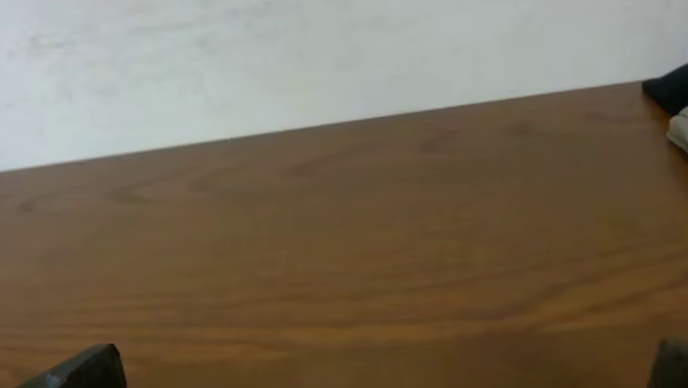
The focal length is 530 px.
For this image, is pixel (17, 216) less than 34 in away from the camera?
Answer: Yes.
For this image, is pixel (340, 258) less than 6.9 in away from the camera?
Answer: No.
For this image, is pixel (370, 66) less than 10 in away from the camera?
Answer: No.
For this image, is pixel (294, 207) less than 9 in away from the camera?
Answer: No.
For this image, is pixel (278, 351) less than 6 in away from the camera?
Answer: No.
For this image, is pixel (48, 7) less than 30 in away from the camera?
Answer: Yes.
